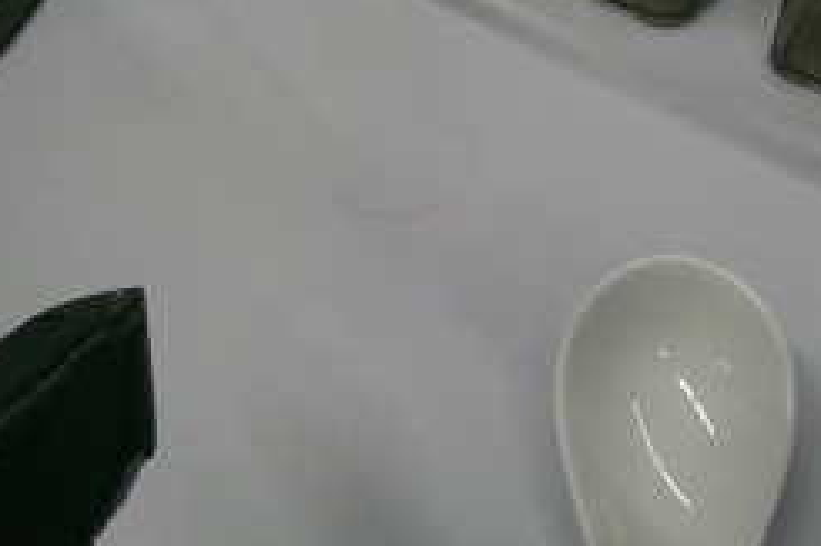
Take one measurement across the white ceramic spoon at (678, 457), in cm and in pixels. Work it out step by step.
True size ≈ 4.0 cm
Opposite edges: (561, 457), (789, 457)
Apparent size = 789 − 561 = 228 px
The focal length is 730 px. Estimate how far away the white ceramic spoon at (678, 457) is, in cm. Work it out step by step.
Distance = focal length × true size ÷ apparent size = 730 × 4.0 ÷ 228 = 12.8 cm
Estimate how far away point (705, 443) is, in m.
0.14
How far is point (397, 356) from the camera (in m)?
0.16
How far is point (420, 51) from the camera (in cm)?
23.6
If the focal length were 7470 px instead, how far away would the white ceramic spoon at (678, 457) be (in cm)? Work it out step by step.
Distance = focal length × true size ÷ apparent size = 7470 × 4.0 ÷ 228 = 131.1 cm
